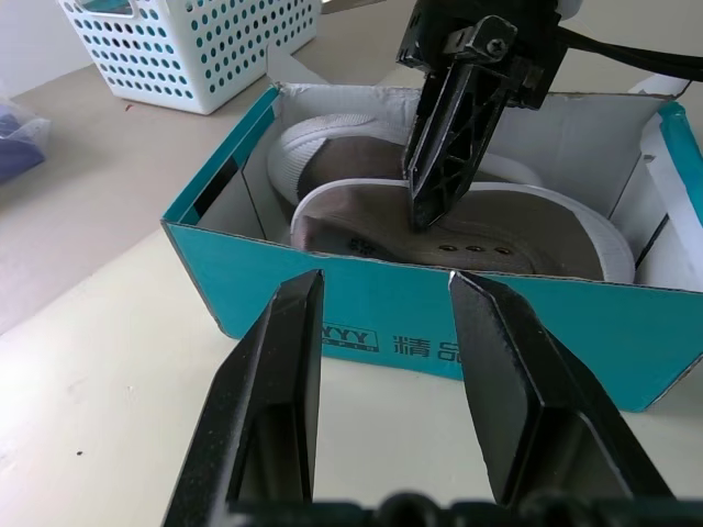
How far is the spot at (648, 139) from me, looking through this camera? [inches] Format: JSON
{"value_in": 7}

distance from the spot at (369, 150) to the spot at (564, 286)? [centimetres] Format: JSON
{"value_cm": 12}

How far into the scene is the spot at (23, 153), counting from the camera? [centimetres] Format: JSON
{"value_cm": 33}

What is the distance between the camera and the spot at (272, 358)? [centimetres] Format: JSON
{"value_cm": 7}

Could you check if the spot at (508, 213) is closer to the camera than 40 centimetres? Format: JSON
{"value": true}

